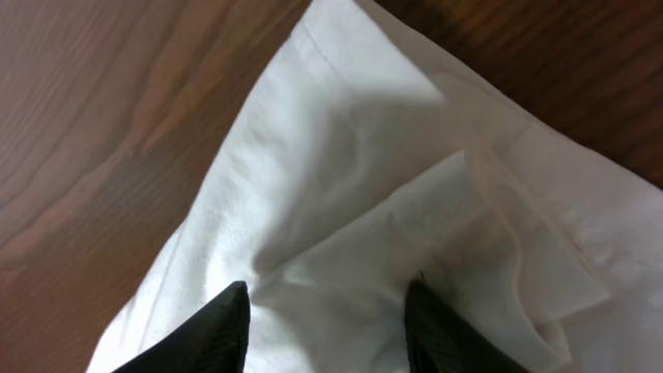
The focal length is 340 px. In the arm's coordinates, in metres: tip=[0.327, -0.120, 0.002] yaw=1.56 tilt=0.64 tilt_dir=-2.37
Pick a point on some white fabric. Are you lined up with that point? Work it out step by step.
White fabric: at (390, 179)
Spot straight below the gripper: (345, 296)
Gap right in the image: about 0.014 m
Gap up in the image: about 0.037 m
Image right, in the arm's axes = (cos(yaw), sin(yaw)) = (cos(1.56), sin(1.56)) = (0.011, 1.000)
Image up, in the arm's axes = (-sin(yaw), cos(yaw)) = (-1.000, 0.011)
Move = gap right * image right + gap up * image up = 0.014 * (0.011, 1.000) + 0.037 * (-1.000, 0.011) = (-0.037, 0.014) m
Goal = tip + move = (0.327, -0.120) + (-0.037, 0.014) = (0.290, -0.106) m
Distance to move = sqrt((-0.037)^2 + 0.014^2) = 0.040 m
Lined up (within 0.02 m)? 0.040 >= 0.02, so no
